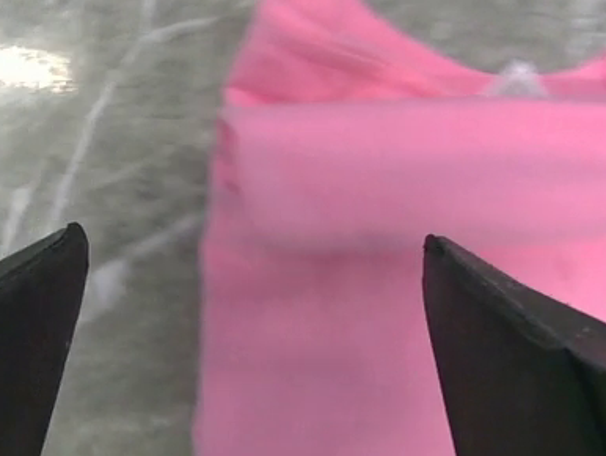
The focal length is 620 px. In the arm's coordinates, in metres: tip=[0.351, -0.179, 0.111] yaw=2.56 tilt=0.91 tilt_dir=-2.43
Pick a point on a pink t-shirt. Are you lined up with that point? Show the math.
Pink t-shirt: pixel (361, 142)
Going straight down, the gripper lands at: (183, 213)
Offset right in the picture ≈ 0.061 m
Offset up in the picture ≈ 0.028 m
Picture right, in the arm's axes = (cos(yaw), sin(yaw)) = (cos(2.56), sin(2.56)) = (-0.836, 0.549)
Picture up, in the arm's axes = (-sin(yaw), cos(yaw)) = (-0.549, -0.836)
Move = offset right × picture right + offset up × picture up = 0.061 × (-0.836, 0.549) + 0.028 × (-0.549, -0.836) = (-0.066, 0.010) m
Goal = tip + move = (0.351, -0.179) + (-0.066, 0.010) = (0.285, -0.169) m
Length of the move = √((-0.066)² + 0.010²) = 0.067 m
Lined up (within 0.02 m)? 0.067 ≥ 0.02, so no
